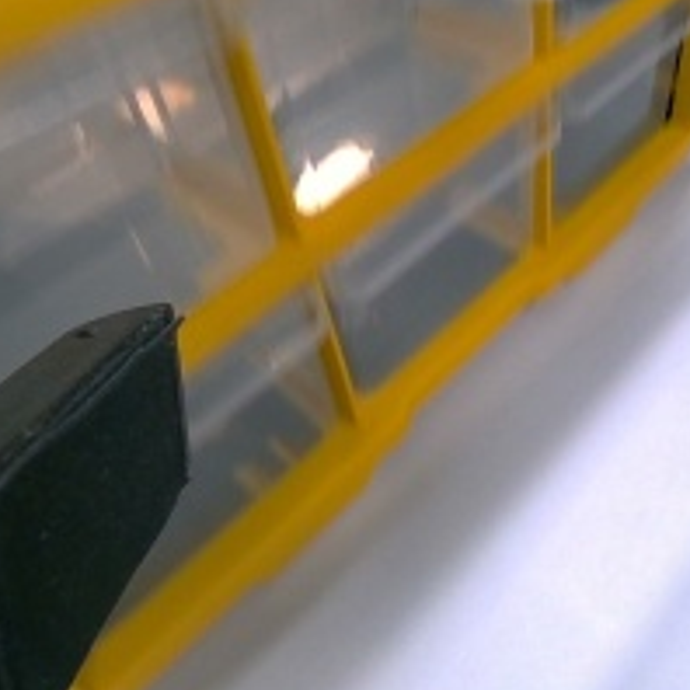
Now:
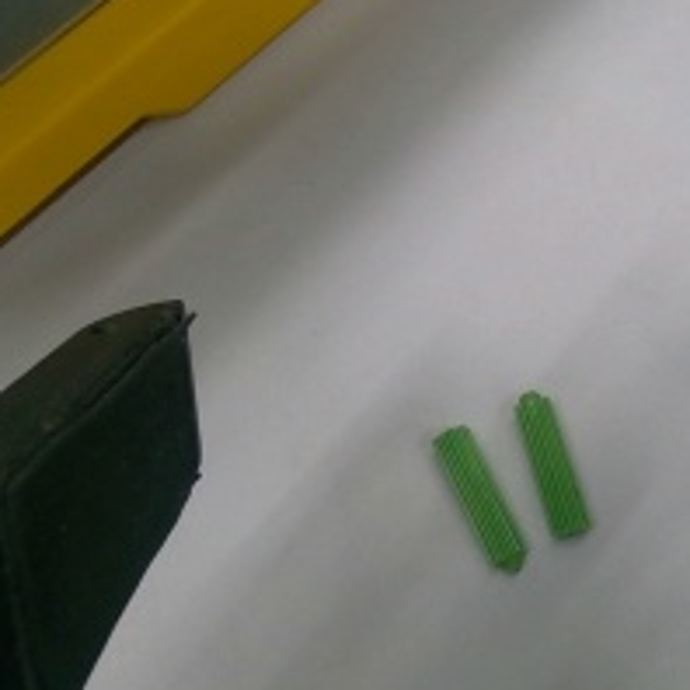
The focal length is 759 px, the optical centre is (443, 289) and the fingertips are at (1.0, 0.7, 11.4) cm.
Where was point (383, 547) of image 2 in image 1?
out of view
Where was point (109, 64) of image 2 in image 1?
[232, 560]
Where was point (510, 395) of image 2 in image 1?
out of view
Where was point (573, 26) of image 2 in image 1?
[515, 515]
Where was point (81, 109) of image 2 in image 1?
[214, 590]
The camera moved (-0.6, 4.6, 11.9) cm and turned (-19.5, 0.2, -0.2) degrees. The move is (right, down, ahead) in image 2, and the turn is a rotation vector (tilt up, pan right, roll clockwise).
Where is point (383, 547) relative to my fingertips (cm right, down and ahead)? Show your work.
In image 1: out of view, so can't triangulate
Depth ≈ 13.1 cm
Right of the camera = (x - centre x) · depth / focal length = (383 - 443) · 13.1 / 759 = -1.0 cm
Down from the camera = (y - centre y) · depth / focal length = (547 - 289) · 13.1 / 759 = 4.5 cm
From the fingertips = (right, down, depth) - fingertips = (-1.0, 4.5, 13.1) - (1.0, 0.7, 11.4) = (-2.0, 3.8, 1.7) cm
Would the fingertips close on that exact spot? no
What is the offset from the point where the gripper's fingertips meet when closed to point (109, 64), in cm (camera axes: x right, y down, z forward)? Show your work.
In image 1: (232, 560)
Lens distortion: small
With the camera's turn undone = (232, 560) rotated by (19.5, -0.2, 0.2) degrees = (241, 290)
Parallax in y = 290 - 64 = 226 px
Pixels from centre = 290 - 289 = 1 px
Depth = (focal length · move down - pixels from centre · move ahead) / parallax = (759 · 4.6 - 1 · 11.9) / 226 = (3491.4 - 11.9) / 226 = 3479.5 / 226 = 15.4 cm
Right of the camera = (x - centre x) · depth / focal length = (109 - 443) · 15.4 / 759 = -6.8 cm
Down from the camera = (y - centre y) · depth / focal length = (64 - 289) · 15.4 / 759 = -4.6 cm
From the fingertips = (right, down, depth) - fingertips = (-6.8, -4.6, 15.4) - (1.0, 0.7, 11.4) = (-7.8, -5.3, 4.0) cm
Would the fingertips close on that exact spot? no
